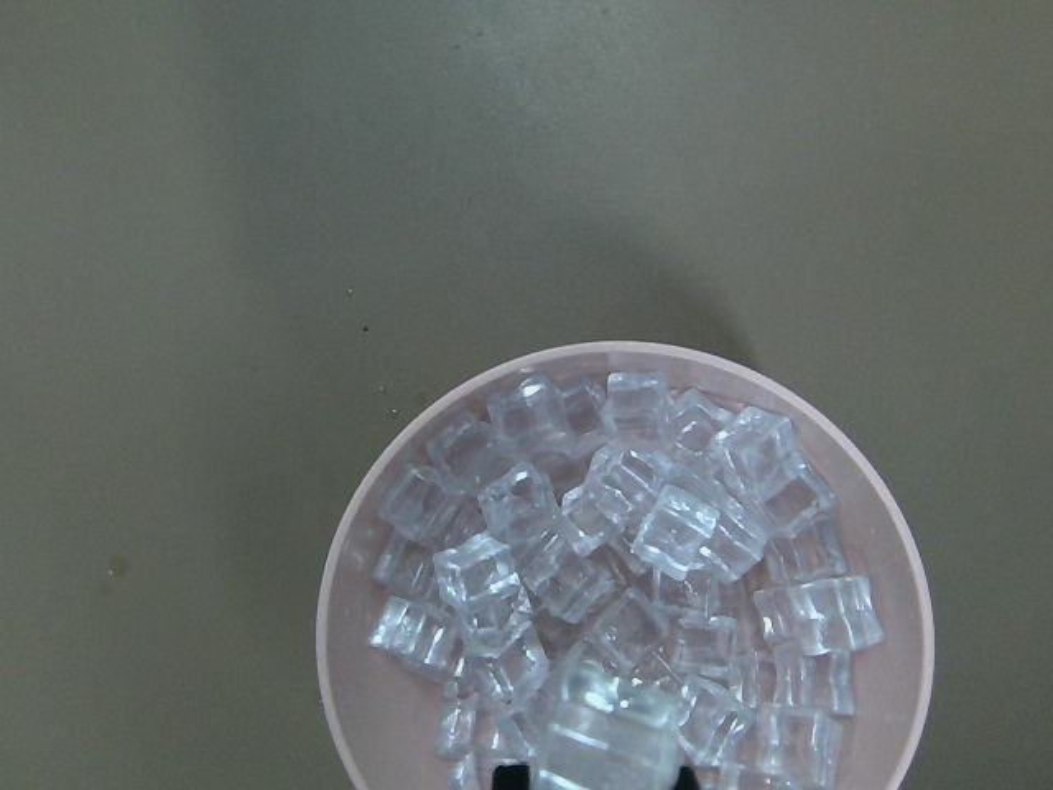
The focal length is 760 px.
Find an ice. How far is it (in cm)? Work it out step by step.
Location: (675, 534)
Opposite edges: (657, 567), (698, 499)
Span in pixels = sqrt((698 - 657)^2 + (567 - 499)^2) = 79 px
True span ≈ 2.9 cm
Distance = focal length * true span / span in pixels = 760 * 2.9 / 79 = 27.9 cm
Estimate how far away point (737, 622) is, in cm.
29.7
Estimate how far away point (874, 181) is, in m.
0.33
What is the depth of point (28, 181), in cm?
34.9
